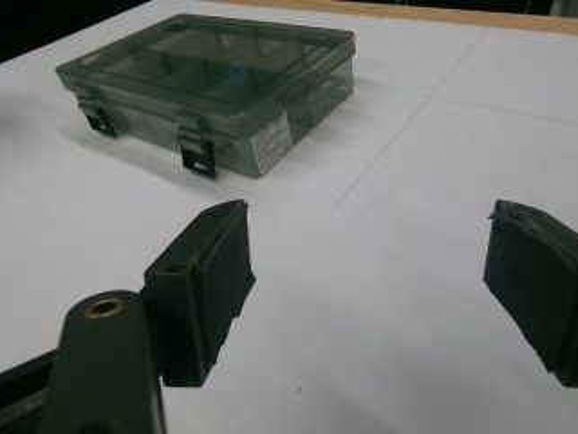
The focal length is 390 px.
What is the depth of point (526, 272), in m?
0.084
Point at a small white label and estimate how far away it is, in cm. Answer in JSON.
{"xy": [271, 140], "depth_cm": 24.8}
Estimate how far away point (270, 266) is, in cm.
19.9
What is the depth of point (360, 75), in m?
0.343
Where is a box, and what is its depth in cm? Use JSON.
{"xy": [206, 113], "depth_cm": 22.7}
